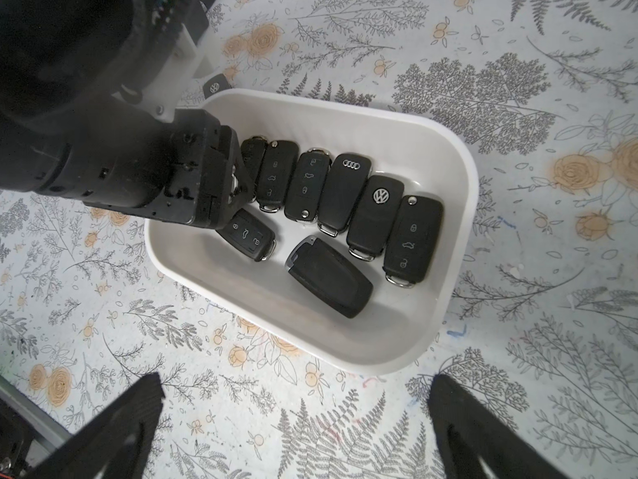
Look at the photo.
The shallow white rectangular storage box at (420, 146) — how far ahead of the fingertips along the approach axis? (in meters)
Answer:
0.147 meters more.
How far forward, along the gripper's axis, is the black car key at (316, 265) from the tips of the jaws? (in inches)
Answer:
5.4 inches ahead.
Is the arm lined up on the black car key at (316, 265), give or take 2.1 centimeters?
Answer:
No.
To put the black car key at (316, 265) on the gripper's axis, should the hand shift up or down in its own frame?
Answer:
The gripper should go down.
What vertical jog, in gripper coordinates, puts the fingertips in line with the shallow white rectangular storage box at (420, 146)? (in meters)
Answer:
It's 0.049 meters up in the gripper's frame.
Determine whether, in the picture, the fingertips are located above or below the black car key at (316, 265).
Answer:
The fingertips appear below the black car key at (316, 265) in the picture.
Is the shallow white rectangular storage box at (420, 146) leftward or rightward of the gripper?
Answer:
Right, as far as I can tell.
